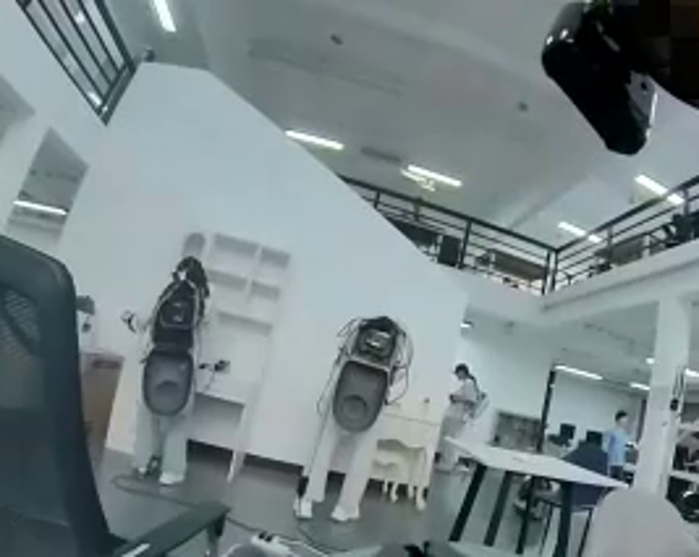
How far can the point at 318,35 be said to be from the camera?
251.03 inches

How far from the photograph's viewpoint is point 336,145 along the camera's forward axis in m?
8.877

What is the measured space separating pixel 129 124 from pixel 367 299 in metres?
3.079

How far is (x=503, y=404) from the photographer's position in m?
6.425

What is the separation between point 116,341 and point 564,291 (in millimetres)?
5367

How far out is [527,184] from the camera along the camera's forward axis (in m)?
7.826

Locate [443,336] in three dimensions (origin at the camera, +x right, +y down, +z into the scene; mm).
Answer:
(914, 553, 3748)

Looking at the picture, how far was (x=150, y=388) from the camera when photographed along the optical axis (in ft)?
8.152

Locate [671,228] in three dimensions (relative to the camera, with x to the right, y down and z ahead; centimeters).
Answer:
(384.1, -77.3, 388.1)

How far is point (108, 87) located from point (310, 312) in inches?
131.84

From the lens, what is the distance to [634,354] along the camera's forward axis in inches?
222.61

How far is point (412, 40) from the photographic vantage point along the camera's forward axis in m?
5.935

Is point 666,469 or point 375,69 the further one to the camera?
point 375,69

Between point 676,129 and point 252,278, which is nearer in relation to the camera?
point 252,278

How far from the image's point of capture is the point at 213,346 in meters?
3.409

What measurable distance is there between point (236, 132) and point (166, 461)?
10.306 ft

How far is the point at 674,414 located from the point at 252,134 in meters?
4.903

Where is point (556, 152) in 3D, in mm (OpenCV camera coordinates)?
(3757, -2499, 6762)

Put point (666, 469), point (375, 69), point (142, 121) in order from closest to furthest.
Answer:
point (666, 469)
point (142, 121)
point (375, 69)

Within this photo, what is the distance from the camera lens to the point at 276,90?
25.754 ft

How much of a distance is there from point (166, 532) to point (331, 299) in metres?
3.189

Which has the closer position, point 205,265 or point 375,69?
point 205,265

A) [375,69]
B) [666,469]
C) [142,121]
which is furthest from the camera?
[375,69]
